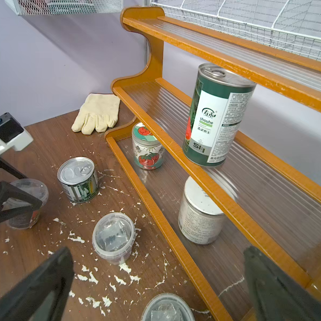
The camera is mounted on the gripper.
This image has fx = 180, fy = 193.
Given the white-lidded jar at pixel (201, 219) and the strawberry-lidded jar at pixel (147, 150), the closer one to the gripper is the white-lidded jar.
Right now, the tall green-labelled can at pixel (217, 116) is 178 mm from the gripper tips.
